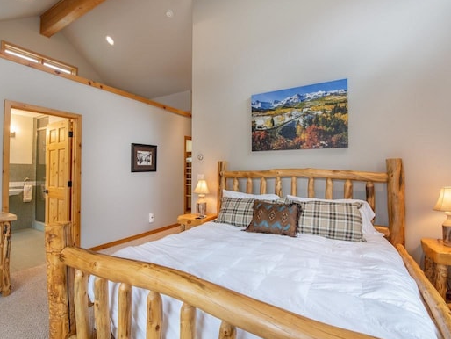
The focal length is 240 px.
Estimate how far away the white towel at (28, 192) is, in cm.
494.9
